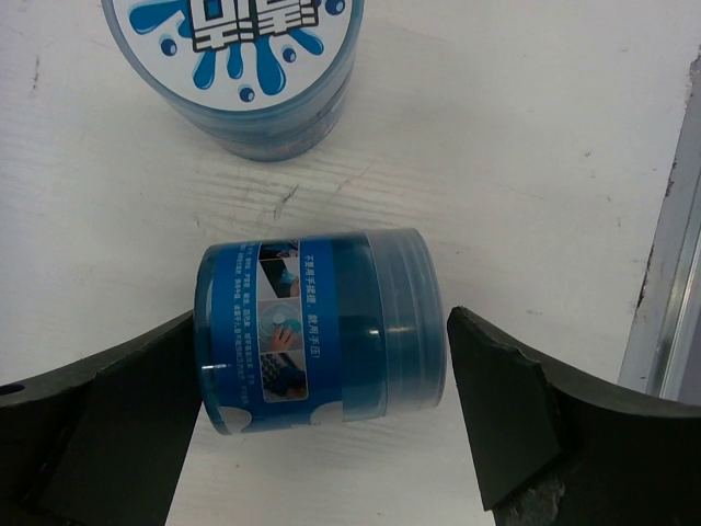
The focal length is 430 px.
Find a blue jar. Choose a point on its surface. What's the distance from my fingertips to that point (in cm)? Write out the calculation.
Where the fingertips would meet: pixel (332, 317), depth: about 14.9 cm
Blue jar: pixel (329, 351), depth: about 12.0 cm
Ahead = object depth - fingertip depth = 12.0 - 14.9 = -2.9 cm
Right of the fingertips: about 0.0 cm
Down from the fingertips: about 0.6 cm
Distance = sqrt(ahead^2 + right^2 + down^2) = sqrt((-2.9)^2 + 0.0^2 + 0.6^2) = 3.0 cm
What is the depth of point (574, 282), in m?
0.192
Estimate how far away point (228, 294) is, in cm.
12.1
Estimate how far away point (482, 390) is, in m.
0.114
